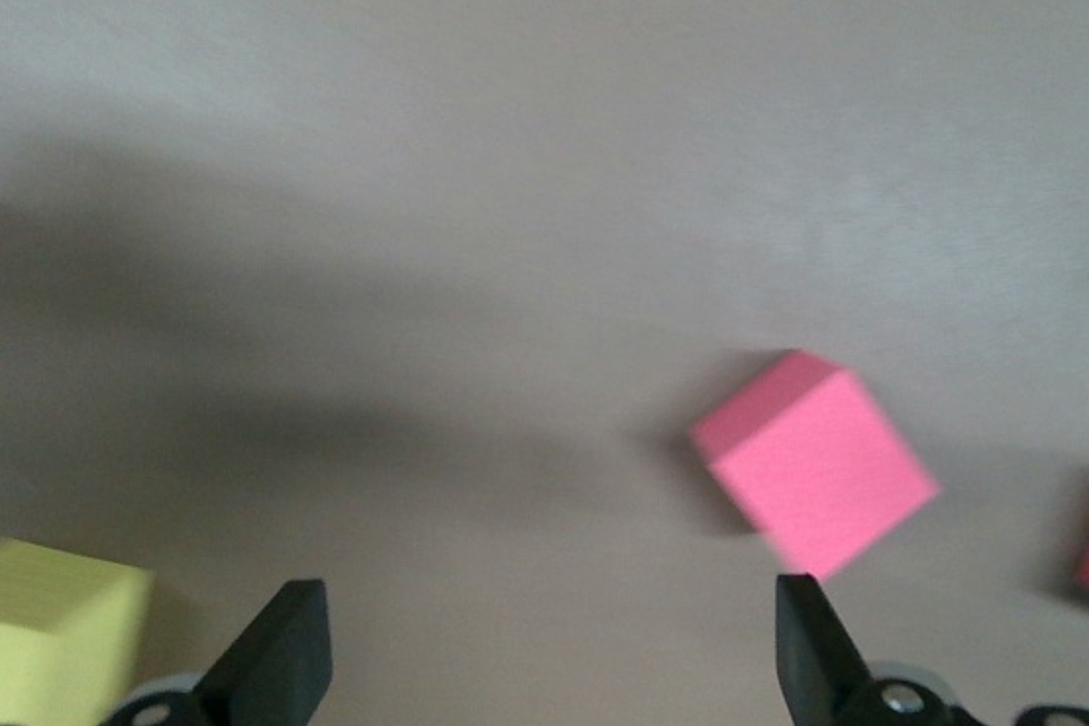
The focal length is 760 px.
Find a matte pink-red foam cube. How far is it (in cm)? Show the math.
Position in the image: (803, 448)
Endpoints: (752, 383), (872, 541)
Span in pixels = sqrt((872 - 752)^2 + (541 - 383)^2) = 198 px
Actual span: about 7.8 cm
Distance = focal length * actual span / span in pixels = 760 * 7.8 / 198 = 29.9 cm
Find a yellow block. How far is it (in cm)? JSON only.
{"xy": [57, 615], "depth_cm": 28.7}
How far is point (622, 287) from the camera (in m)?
0.328
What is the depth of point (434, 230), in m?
0.325
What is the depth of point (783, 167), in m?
0.325
